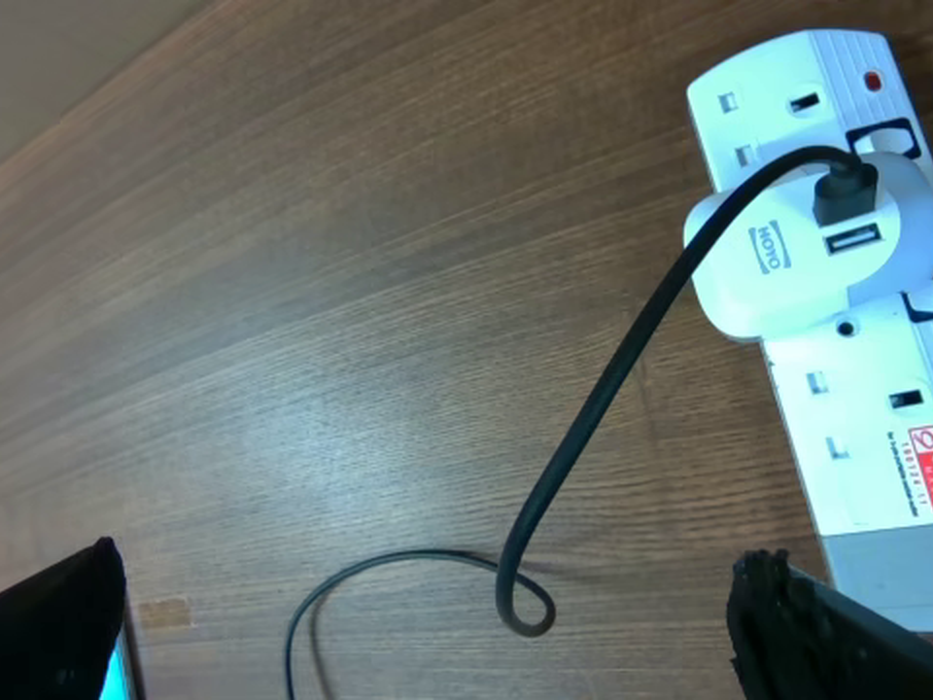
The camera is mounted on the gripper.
1. How far above or below the gripper's pointing line is the charger located at (832, 244) in the wrist camera image?
up: 0.021 m
2. Determine the axial distance between the fingertips and the charger located at (832, 244).
roughly 0.115 m
3. teleop check: sideways distance from claw to the charger located at (832, 244)?
right: 0.122 m
